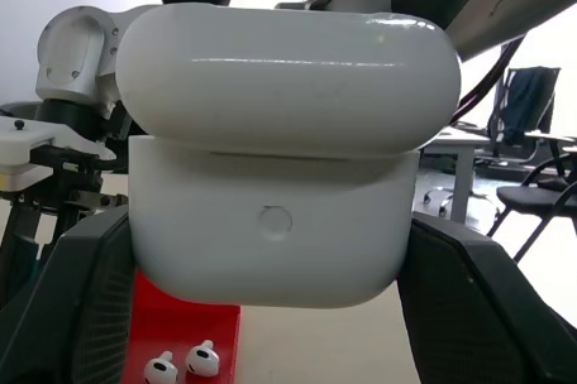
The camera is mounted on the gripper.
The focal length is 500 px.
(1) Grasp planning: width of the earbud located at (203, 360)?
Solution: Just about 1.6 centimeters.
